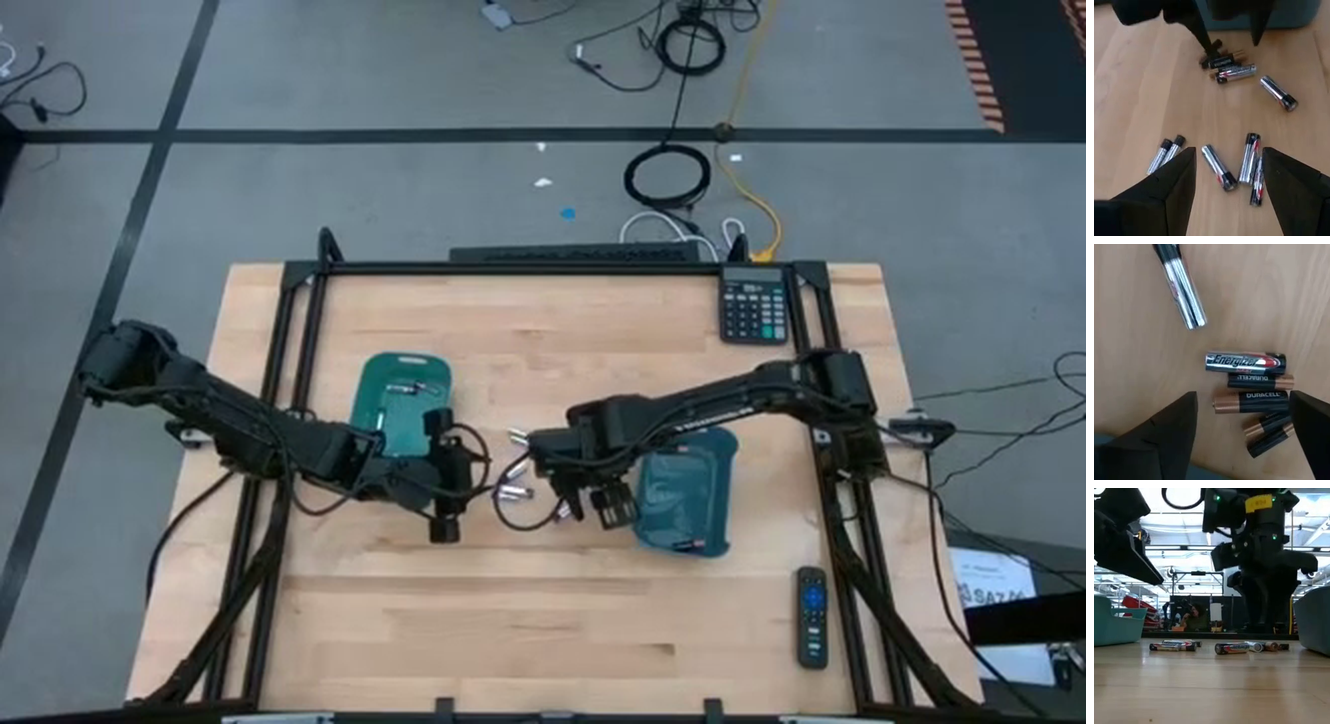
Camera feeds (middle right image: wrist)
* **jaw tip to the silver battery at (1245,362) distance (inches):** 1
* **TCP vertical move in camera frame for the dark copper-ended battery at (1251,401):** down
